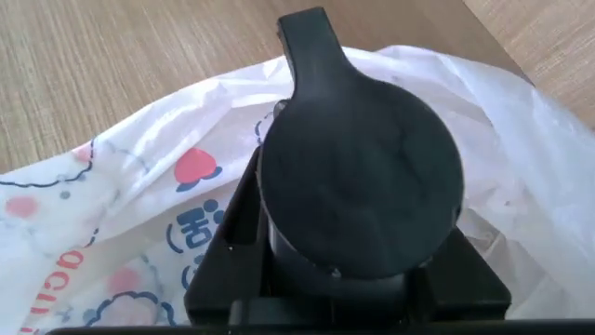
From this vantage point, how far off is the surface at (116, 314) (centimetres)?
Answer: 15.8
Give the 3D distance separating the shopping bag at (111, 194) and the surface at (525, 290). [centimetres]
Answer: 26.9
How far is the surface at (74, 157) away from the surface at (33, 113) (centimetres)?
Answer: 6.2
Taking the shopping bag at (111, 194) as the closer one, how much farther is the surface at (561, 211) (centimetres)?
Answer: 4.1
Could you tell me how far apart the surface at (116, 314) and the surface at (59, 242) really are (centimetres)?
Answer: 4.8
Please tell me the depth of the surface at (59, 242) as seen from the camera. [centimetres]
Answer: 15.8
Which of the two, the surface at (74, 157) or the surface at (33, 113), is further from the camera?
Answer: surface at (33, 113)
what is distance of the surface at (525, 290) to the camera
[centimetres]
Answer: 20.5
